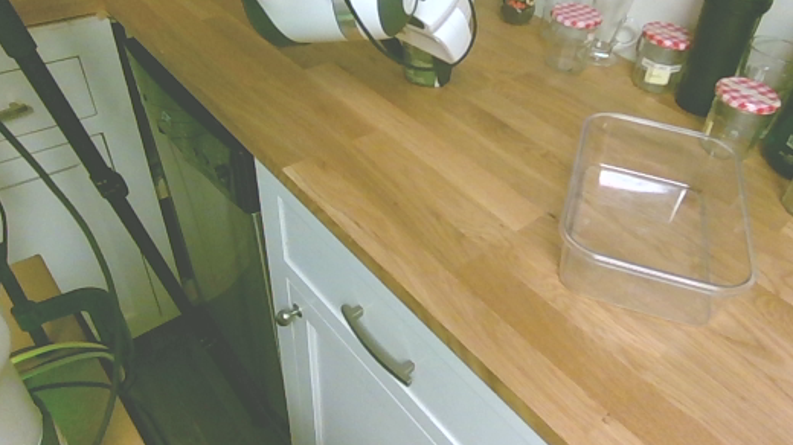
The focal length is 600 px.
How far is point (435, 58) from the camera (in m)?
0.83
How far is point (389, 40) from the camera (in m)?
0.88
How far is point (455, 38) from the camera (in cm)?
75.1
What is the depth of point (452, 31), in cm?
74.3
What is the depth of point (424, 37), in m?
0.78
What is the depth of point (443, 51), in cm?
78.1
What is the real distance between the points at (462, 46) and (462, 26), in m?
0.03
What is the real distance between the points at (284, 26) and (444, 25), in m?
0.20
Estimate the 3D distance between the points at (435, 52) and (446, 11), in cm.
8.6
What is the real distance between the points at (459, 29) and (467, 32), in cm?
1.8
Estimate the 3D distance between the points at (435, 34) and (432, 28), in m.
0.02
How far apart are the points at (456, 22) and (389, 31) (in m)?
0.13
